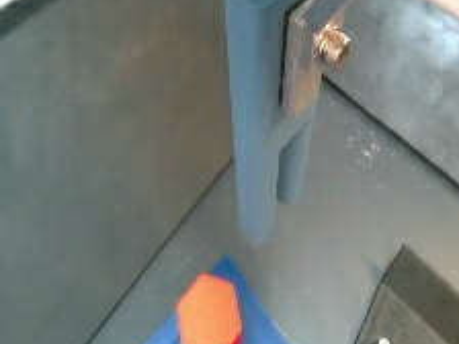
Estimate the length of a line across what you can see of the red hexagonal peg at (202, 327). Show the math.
True size ≈ 3.7 cm
Opposite edges: (179, 327), (240, 327)
Apparent size = 240 - 179 = 61 px
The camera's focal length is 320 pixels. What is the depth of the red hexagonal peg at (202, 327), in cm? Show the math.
Depth = focal length * true size / apparent size = 320 * 3.7 / 61 = 19.4 cm
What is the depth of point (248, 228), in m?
0.22
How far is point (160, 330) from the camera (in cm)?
28.2
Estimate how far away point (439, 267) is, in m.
0.37
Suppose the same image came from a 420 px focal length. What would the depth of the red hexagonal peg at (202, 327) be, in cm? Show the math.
Depth = focal length * true size / apparent size = 420 * 3.7 / 61 = 25.5 cm
